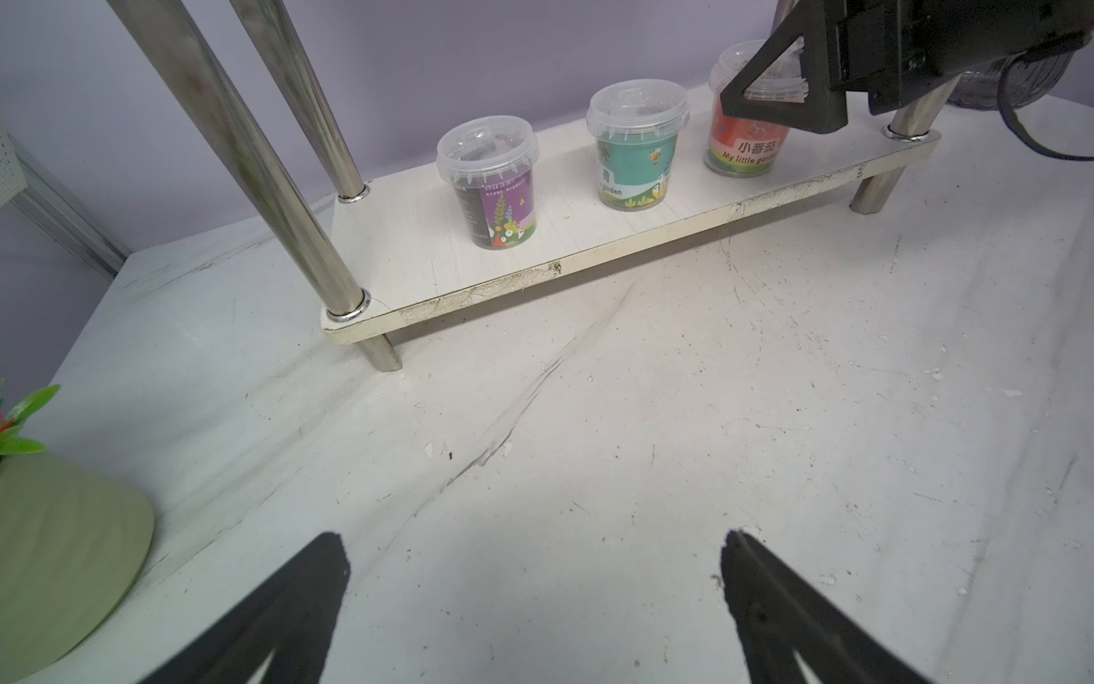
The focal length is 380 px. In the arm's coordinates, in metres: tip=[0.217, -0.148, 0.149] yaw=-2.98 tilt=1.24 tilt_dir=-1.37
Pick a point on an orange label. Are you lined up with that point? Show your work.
Orange label: at (747, 138)
Where the gripper would land, going straight down: (570, 645)
Offset right in the picture ≈ 0.152 m
Offset up in the picture ≈ 0.265 m
Picture right, in the arm's axes = (cos(yaw), sin(yaw)) = (cos(-2.98), sin(-2.98)) = (-0.987, -0.161)
Picture up, in the arm's axes = (-sin(yaw), cos(yaw)) = (0.161, -0.987)
Move = offset right · picture right + offset up · picture up = 0.152 · (-0.987, -0.161) + 0.265 · (0.161, -0.987) = (-0.107, -0.286) m
New position = tip + move = (0.217, -0.148) + (-0.107, -0.286) = (0.110, -0.434) m
Distance to move = √((-0.107)² + (-0.286)²) = 0.305 m
Lined up (within 0.02 m)? 0.305 ≥ 0.02, so no
